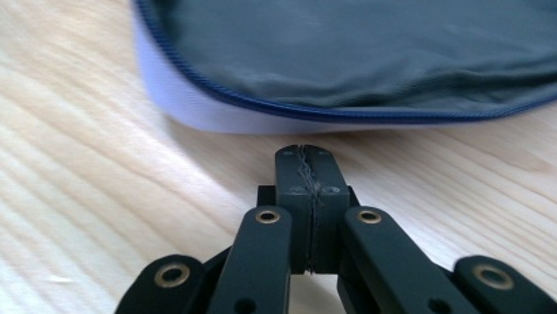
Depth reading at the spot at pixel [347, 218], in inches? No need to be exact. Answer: 3 inches
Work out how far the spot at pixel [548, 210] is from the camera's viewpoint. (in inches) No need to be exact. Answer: 5 inches
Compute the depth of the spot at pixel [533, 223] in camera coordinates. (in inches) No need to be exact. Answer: 5 inches
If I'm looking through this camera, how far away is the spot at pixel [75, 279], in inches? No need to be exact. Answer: 4 inches
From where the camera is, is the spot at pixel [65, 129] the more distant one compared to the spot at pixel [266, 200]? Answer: yes
